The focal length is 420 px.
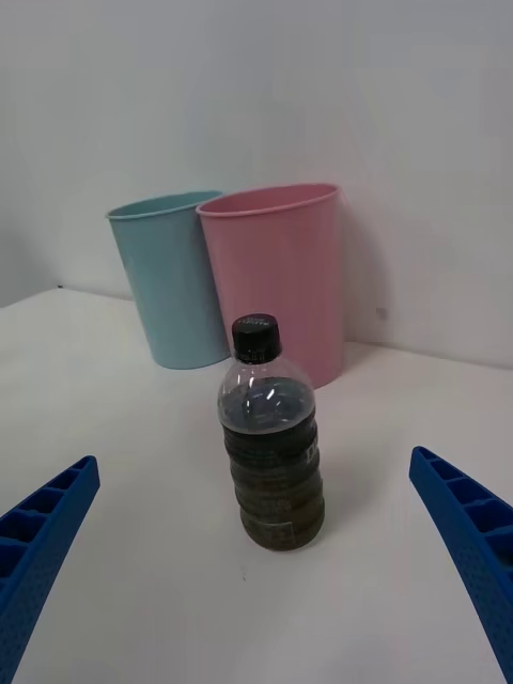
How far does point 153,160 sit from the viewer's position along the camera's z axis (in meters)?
0.68

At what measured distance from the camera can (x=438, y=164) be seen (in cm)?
44.2

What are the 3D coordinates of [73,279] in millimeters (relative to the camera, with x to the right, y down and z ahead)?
(-437, -161, 1024)

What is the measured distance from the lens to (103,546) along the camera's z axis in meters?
0.35

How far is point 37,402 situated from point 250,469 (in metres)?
0.41

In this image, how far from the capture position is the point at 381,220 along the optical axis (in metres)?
0.50

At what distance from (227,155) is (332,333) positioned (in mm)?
302

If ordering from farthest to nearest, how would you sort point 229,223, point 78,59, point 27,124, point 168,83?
1. point 27,124
2. point 78,59
3. point 168,83
4. point 229,223

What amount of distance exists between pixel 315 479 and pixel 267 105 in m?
0.45

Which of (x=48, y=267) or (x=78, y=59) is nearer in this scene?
(x=78, y=59)

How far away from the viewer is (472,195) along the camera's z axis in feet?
1.44

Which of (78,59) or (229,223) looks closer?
(229,223)

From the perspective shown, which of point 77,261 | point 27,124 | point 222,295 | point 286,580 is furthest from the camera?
point 77,261

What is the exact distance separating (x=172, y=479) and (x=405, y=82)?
464 millimetres

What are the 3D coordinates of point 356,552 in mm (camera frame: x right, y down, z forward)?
(78, 156, 314)

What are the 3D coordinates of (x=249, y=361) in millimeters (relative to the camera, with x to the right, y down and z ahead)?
(-2, 10, 268)

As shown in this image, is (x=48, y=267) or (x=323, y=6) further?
(x=48, y=267)

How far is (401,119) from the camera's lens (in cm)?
44.2

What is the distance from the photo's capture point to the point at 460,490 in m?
0.12

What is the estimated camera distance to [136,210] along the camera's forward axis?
612 mm

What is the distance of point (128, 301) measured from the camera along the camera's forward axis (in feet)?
2.95

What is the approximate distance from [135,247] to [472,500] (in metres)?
0.48

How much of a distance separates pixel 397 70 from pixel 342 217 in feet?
0.54
